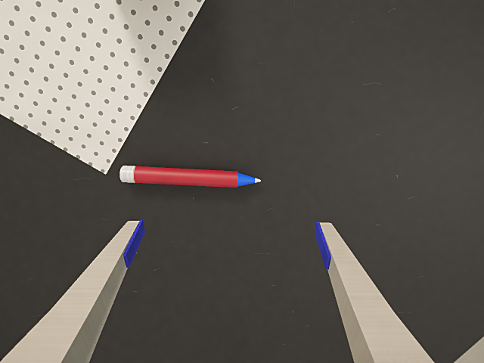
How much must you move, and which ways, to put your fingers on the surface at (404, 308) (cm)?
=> 18.4 to the right, 17.8 down, 7.9 forward
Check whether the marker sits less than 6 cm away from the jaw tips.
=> nope
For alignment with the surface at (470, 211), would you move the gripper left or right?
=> right
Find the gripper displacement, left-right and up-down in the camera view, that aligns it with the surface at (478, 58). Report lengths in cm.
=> 18.5 to the right, 7.2 up
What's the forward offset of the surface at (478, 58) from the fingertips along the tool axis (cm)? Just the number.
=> 11.2
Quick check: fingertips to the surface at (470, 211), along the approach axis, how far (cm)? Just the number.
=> 9.5
